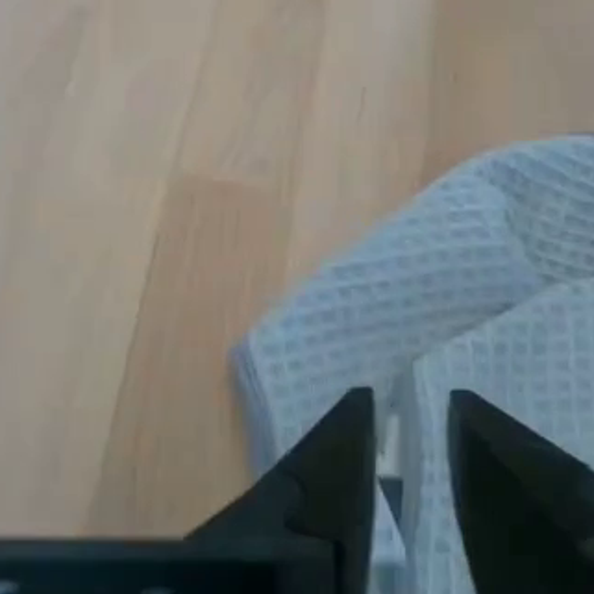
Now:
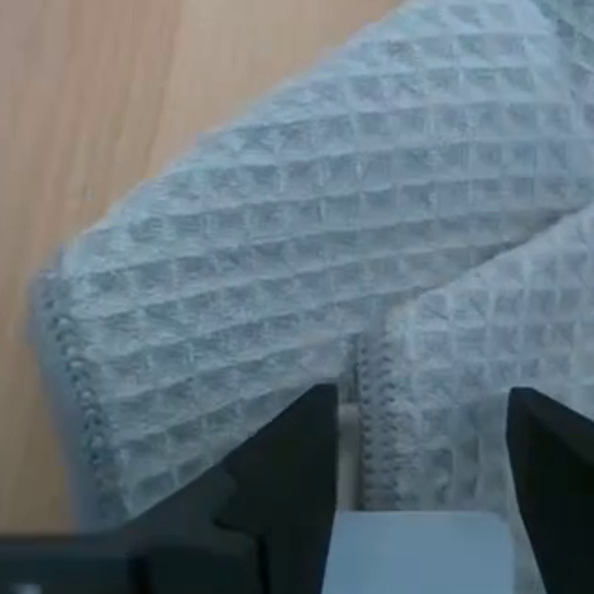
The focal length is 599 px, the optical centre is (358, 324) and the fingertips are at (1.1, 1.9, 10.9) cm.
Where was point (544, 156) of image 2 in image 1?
[499, 274]
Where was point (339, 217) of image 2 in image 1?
[386, 312]
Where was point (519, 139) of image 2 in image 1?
[483, 265]
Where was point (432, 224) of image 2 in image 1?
[437, 313]
